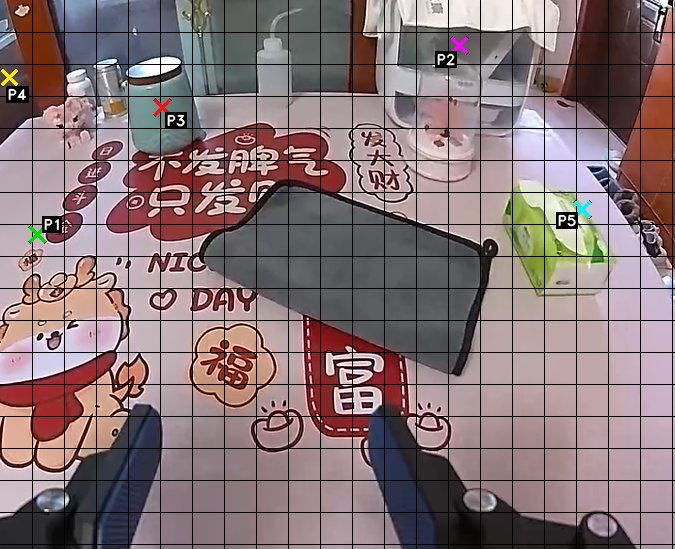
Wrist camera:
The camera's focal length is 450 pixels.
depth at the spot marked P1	50.9 centimetres
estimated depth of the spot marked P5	50.5 centimetres
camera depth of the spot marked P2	63.1 centimetres
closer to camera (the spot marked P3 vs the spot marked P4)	The spot marked P3
